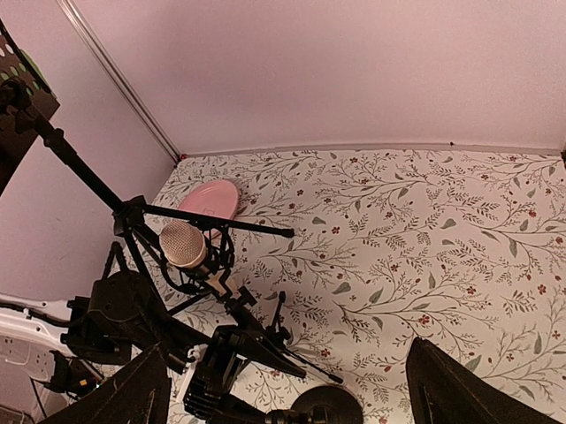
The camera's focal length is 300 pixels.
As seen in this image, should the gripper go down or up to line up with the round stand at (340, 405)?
down
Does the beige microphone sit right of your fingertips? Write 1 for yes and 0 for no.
0
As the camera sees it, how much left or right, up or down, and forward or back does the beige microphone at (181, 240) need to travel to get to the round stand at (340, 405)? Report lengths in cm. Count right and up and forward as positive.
(19.6, -24.6, 4.0)
